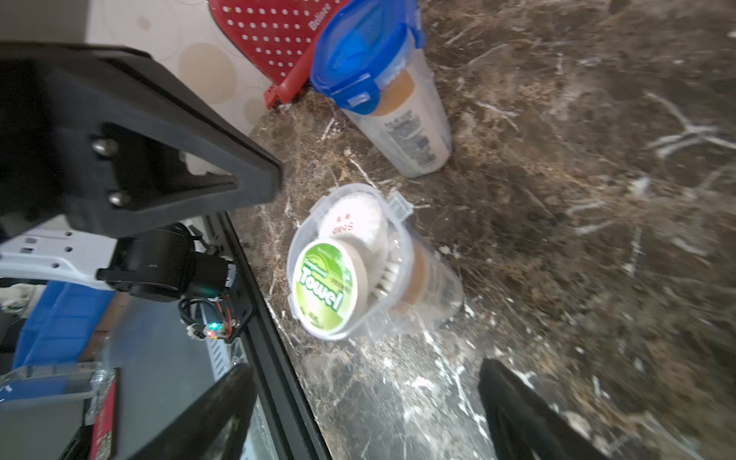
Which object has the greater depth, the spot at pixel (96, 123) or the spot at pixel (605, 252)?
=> The spot at pixel (605, 252)
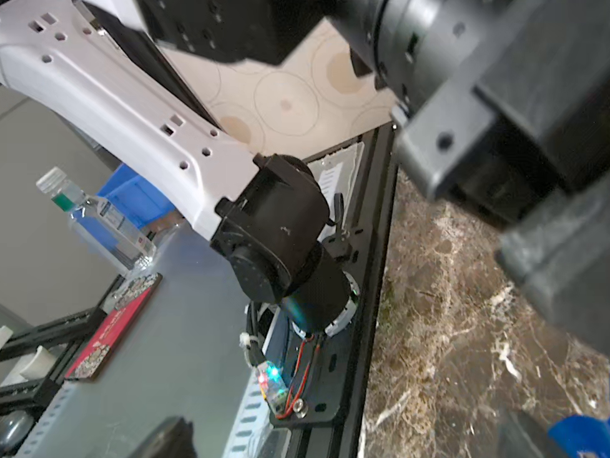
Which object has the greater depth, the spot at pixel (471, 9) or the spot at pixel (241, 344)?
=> The spot at pixel (241, 344)
